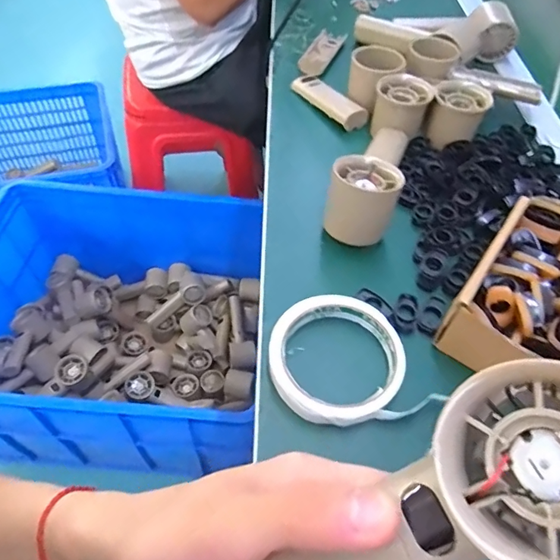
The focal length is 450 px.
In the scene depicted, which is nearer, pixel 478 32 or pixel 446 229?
pixel 446 229

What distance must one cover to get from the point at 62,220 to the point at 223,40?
1.701 ft

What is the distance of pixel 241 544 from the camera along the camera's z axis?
0.15 metres

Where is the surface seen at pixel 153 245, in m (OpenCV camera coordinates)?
(-0.300, -0.081, 1.076)

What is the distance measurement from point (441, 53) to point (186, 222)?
64.4 centimetres

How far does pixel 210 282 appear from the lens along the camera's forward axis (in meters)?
1.07

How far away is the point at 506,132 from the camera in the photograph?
19.61 inches

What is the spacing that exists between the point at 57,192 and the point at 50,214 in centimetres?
6.2

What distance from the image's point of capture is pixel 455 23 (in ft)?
1.92

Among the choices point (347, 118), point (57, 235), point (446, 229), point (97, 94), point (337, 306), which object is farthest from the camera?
point (97, 94)

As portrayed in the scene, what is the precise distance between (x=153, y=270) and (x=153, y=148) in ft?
0.94

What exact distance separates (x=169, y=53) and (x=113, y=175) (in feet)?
1.17

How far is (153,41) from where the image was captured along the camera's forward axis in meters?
0.85

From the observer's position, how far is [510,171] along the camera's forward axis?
17.89 inches

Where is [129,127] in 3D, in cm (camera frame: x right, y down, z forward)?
(-33.2, -33.6, 100.1)

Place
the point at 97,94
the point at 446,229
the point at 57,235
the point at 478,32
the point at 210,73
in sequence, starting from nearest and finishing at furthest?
the point at 446,229 → the point at 478,32 → the point at 210,73 → the point at 57,235 → the point at 97,94

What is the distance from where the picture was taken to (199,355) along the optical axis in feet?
3.35

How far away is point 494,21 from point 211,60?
1.658 ft

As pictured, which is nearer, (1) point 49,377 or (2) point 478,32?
(2) point 478,32

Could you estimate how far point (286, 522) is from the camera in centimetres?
14.7

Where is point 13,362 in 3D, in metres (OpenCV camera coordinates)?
(-0.499, 0.155, 0.851)

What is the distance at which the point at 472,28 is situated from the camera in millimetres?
571
